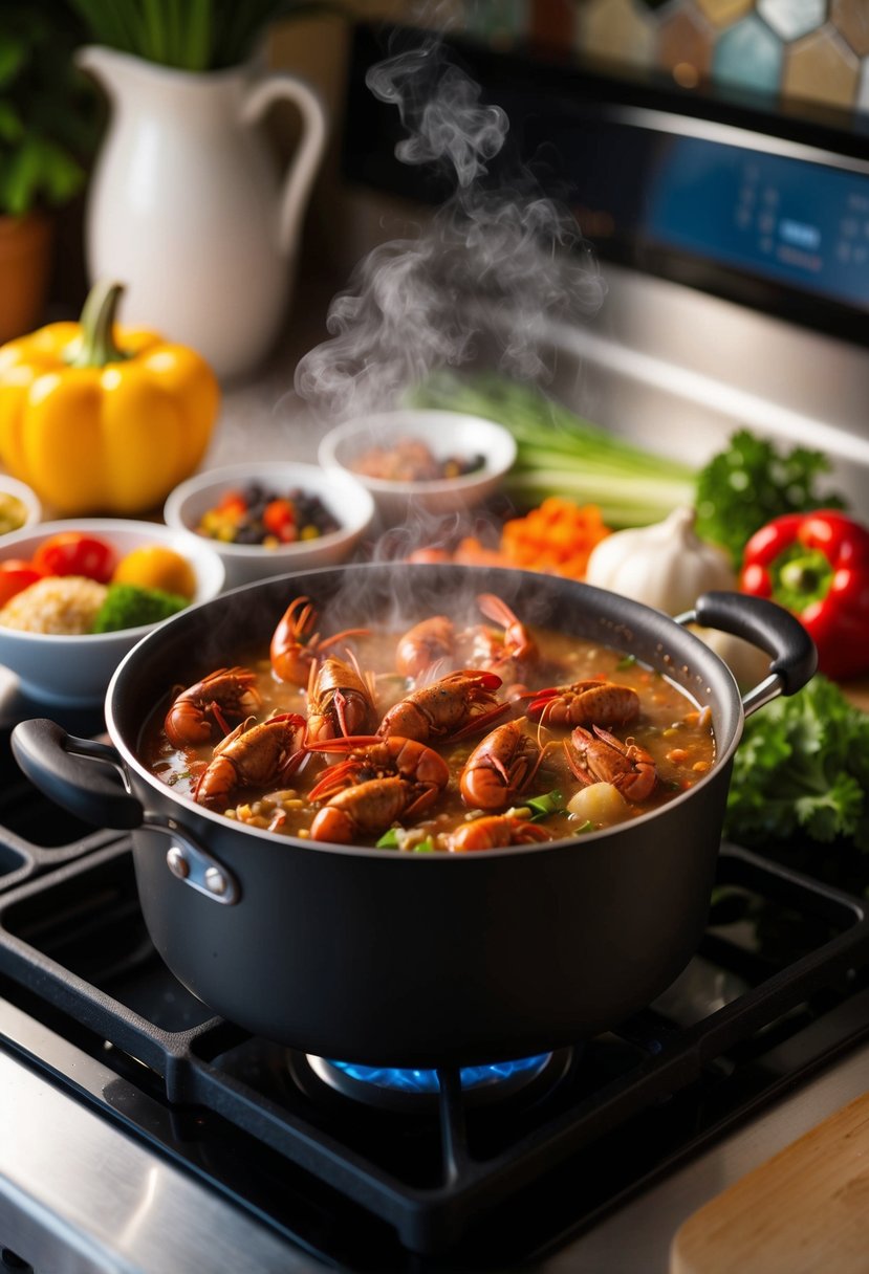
### What's the biggest dimension of the small white bowl at (x=281, y=483)?
A. 0.4 feet
B. 0.2 feet
A

### Tell me which of the black cooking pot at (x=420, y=908) and the white ceramic pitcher at (x=199, y=204) sits nearer to the lens.
A. the white ceramic pitcher
B. the black cooking pot
B

### I'm curious how wide the black cooking pot at (x=420, y=908) is.
A. 2.9 feet
B. 0.4 feet
C. 1.5 feet
D. 0.8 feet
D

### What's the z-distance of the small white bowl at (x=281, y=483) from the camera?
A. 2.3 feet
B. 4.3 feet
B

### Would a 0.9 feet slot accommodate the white ceramic pitcher at (x=199, y=204) widthwise?
A. No
B. Yes
B

### Where along the depth axis is the broccoli floret at (x=135, y=607), counting from the camera?
A. 5.4 feet
B. 3.8 feet
C. 7.7 feet
B

### What's the length of the vector from the black cooking pot at (x=420, y=908) to the white ceramic pitcher at (x=199, y=204)?
A. 1.3 feet
B. 2.3 feet
B

